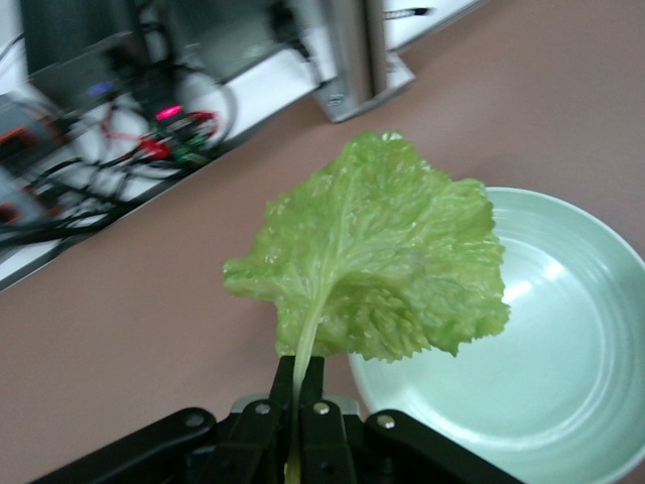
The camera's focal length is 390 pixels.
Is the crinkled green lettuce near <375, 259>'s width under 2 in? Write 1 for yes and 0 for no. 0
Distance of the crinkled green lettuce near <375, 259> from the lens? 15.5 cm
